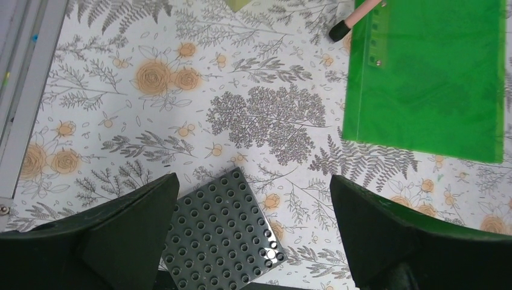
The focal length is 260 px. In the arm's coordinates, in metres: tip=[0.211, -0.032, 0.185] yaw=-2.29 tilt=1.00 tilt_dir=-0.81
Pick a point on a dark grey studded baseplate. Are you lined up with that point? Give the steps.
Dark grey studded baseplate: pixel (223, 249)
Spot straight below the gripper: (236, 180)
Offset right in the picture ≈ -0.015 m
Offset up in the picture ≈ -0.081 m
Picture right, in the arm's axes = (cos(yaw), sin(yaw)) = (cos(-2.29), sin(-2.29)) = (-0.659, -0.752)
Picture up, in the arm's axes = (-sin(yaw), cos(yaw)) = (0.752, -0.659)
Move = offset right · picture right + offset up · picture up = -0.015 · (-0.659, -0.752) + (-0.081) · (0.752, -0.659) = (-0.051, 0.065) m
Target = tip + move = (0.211, -0.032) + (-0.051, 0.065) = (0.160, 0.033) m
Length of the move = √((-0.051)² + 0.065²) = 0.083 m
Lined up (within 0.02 m)? 0.083 ≥ 0.02, so no
